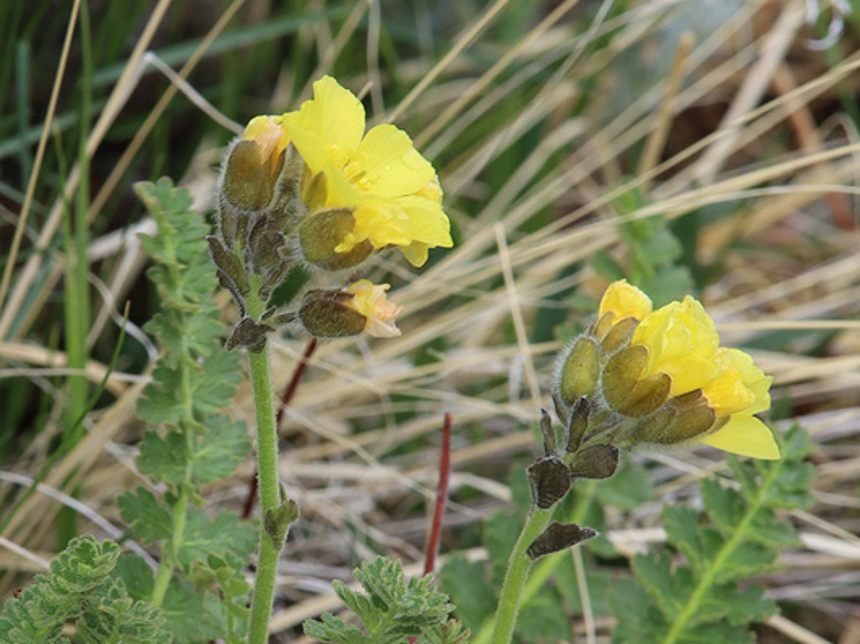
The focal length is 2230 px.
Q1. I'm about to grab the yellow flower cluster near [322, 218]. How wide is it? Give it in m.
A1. Approx. 0.033 m.

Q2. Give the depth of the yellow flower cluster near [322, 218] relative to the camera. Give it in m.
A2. Approx. 0.273 m.

